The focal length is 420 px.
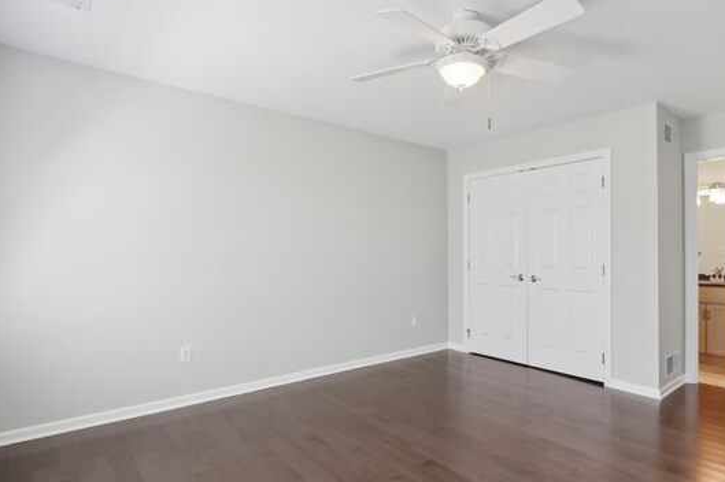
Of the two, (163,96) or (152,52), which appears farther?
(163,96)

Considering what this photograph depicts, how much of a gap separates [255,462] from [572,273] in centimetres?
323

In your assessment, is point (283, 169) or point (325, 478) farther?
point (283, 169)

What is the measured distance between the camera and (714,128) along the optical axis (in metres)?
3.59

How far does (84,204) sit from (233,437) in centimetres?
190

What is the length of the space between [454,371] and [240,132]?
10.0 feet

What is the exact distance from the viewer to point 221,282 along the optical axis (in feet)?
11.7

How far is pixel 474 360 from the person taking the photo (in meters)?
4.59

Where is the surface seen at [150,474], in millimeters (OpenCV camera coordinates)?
(-1172, 1299, 2382)

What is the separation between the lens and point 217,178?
3.58m

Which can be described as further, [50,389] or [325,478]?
[50,389]

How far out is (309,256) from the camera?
4087 millimetres

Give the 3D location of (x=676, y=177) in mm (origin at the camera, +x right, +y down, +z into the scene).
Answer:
(2886, -585, 3665)

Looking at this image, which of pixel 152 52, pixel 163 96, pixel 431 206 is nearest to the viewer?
pixel 152 52

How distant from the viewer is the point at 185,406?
3377mm

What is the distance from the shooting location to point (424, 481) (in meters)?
2.19

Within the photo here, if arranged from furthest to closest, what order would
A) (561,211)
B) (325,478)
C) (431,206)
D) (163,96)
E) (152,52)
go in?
(431,206)
(561,211)
(163,96)
(152,52)
(325,478)

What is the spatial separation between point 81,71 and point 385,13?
8.00ft

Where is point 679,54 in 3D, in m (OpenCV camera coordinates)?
(2.02, -1.19, 2.55)

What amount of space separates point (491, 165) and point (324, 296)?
2.42 meters

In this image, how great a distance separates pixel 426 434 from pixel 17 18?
3483 mm

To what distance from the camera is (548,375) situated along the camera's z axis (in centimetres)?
399

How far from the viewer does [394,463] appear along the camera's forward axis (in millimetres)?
2395
